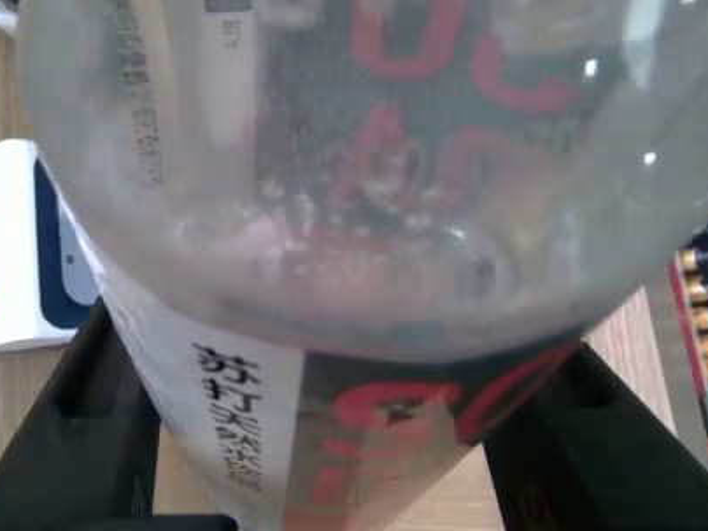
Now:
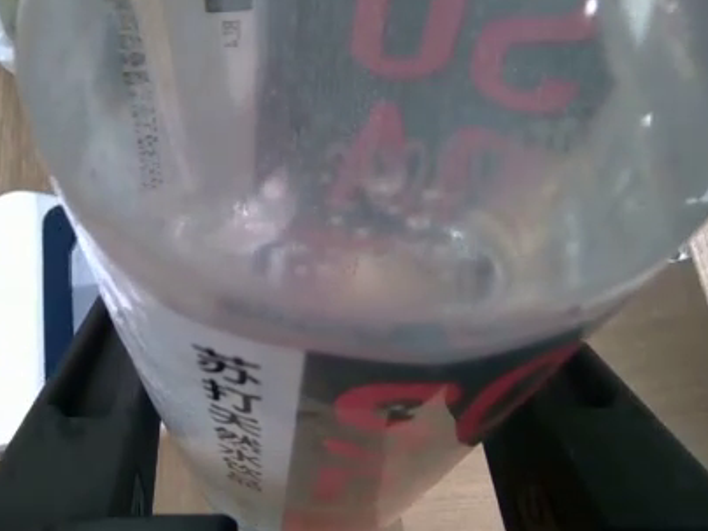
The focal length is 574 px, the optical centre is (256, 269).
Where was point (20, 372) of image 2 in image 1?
[21, 291]
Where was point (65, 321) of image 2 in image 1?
[55, 247]
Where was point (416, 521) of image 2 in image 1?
hidden
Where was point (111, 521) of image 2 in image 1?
on the gripper
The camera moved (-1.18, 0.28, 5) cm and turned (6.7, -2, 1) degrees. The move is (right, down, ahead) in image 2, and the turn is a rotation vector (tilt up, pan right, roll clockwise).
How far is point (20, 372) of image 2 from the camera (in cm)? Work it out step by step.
Match in image 1: (21, 291)
Lens distortion: small
Without the rotation = (21, 291) rotated by (-6.7, 2, -1) degrees = (42, 362)
Shift in x = 42 - 20 = 22 px
Pixels from centre = 42 - 256 = -214 px
Depth = (focal length * move right - pixels from centre * move ahead) / shift = (574 * (-1.18) - (-214) * 5) / 22 = (-677.32 - (-1070)) / 22 = 392.68 / 22 = 17.8 cm
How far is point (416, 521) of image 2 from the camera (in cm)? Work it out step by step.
Match in image 1: hidden, so can't triangulate
Estimated depth ≈ 41.8 cm
